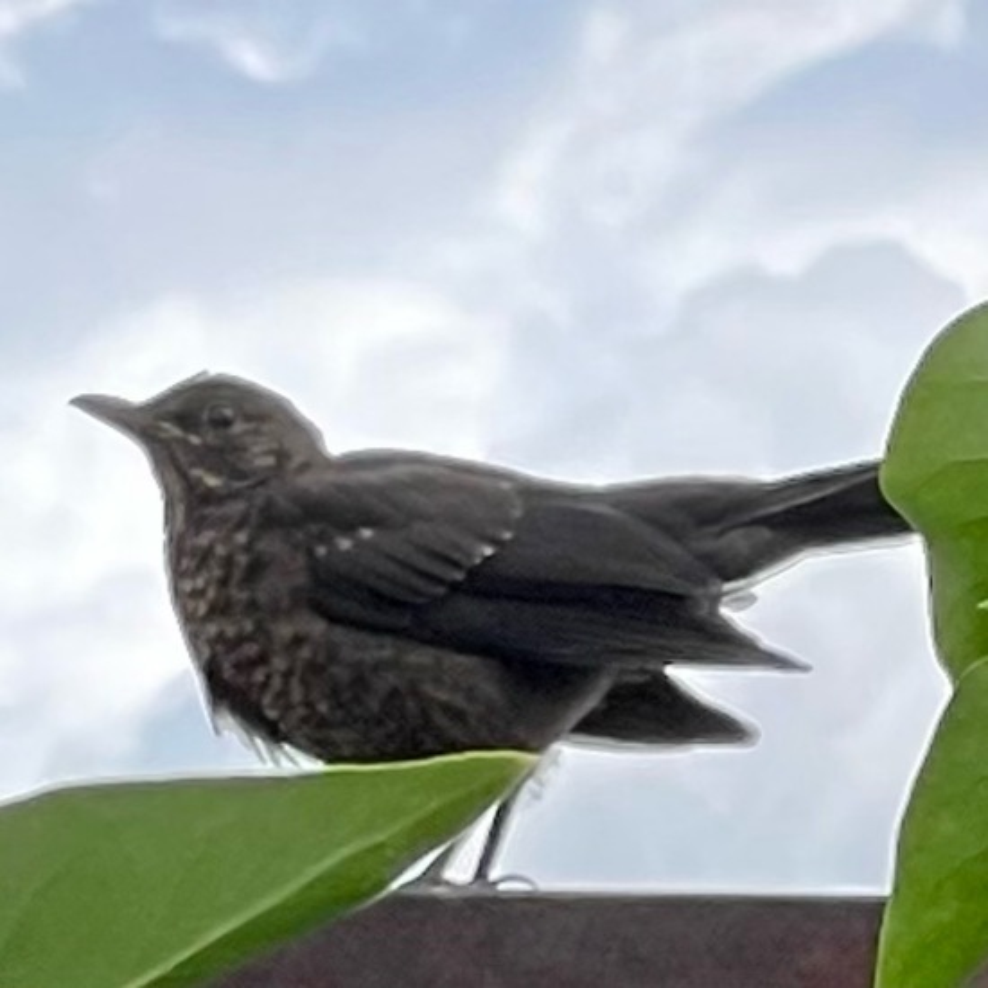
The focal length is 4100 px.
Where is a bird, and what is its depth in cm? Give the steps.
Position in the image: (460, 588)
Opposite edges: (166, 559), (906, 530)
Size in pixels = √((906 - 166)² + (559 - 530)²) = 741 px
Actual size ≈ 19.5 cm
Distance = focal length · actual size / size in pixels = 4100 · 19.5 / 741 = 107.9 cm
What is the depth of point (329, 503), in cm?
113.0
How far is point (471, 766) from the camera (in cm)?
43.1
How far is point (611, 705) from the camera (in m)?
1.06
